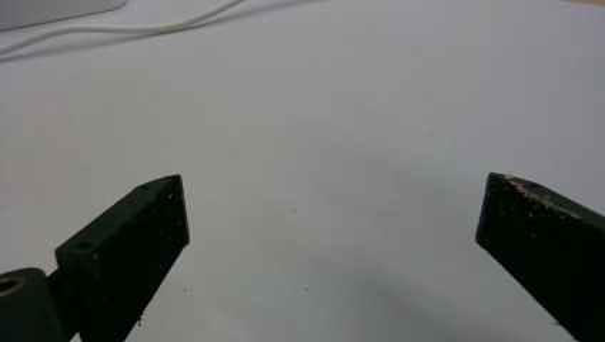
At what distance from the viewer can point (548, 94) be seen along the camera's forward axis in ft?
0.670

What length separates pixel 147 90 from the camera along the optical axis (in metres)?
0.230

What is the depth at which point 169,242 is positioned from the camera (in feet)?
0.270

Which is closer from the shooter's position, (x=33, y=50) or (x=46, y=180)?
(x=46, y=180)

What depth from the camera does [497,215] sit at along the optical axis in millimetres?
83

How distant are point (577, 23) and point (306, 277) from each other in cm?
32.2

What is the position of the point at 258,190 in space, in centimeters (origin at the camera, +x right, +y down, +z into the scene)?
(-2.2, 1.0, 16.2)

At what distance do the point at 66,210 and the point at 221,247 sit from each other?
0.089 metres

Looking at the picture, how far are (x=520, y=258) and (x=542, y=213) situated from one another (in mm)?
14

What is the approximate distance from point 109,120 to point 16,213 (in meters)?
0.076

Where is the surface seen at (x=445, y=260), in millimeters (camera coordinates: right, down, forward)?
(62, 38, 133)

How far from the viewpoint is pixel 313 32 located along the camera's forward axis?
279mm

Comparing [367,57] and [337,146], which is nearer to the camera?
[337,146]

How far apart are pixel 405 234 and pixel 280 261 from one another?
58 mm

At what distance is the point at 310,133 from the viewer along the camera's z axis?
19.0 centimetres

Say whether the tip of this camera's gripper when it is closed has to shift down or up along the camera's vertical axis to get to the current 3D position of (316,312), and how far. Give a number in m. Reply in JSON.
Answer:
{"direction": "down", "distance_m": 0.049}

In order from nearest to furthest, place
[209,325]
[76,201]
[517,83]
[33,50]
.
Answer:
[209,325] → [76,201] → [517,83] → [33,50]

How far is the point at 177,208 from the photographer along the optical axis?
0.088 m

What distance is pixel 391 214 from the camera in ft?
0.489

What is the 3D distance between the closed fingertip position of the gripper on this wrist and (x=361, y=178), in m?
0.057

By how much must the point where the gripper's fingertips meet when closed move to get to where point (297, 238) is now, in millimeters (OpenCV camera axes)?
(-11, 25, 31)

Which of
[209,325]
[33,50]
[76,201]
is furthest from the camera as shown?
[33,50]

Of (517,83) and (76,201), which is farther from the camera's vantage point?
(517,83)

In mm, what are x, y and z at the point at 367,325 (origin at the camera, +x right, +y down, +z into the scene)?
(25, 59, 117)

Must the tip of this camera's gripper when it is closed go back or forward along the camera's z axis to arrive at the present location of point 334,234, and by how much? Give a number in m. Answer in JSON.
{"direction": "forward", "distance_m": 0.031}

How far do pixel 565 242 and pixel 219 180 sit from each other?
0.145 meters

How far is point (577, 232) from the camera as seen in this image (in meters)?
0.064
